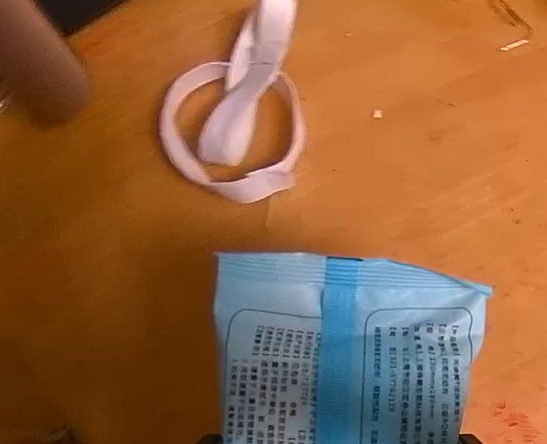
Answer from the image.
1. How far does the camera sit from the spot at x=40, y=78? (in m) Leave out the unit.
0.220
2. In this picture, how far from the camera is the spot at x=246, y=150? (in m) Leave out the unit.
0.247
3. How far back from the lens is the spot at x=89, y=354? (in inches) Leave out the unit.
9.3
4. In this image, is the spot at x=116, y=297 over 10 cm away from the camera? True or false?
True
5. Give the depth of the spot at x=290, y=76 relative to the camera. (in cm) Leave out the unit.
25.9
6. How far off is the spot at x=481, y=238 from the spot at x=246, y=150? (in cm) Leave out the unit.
10.8
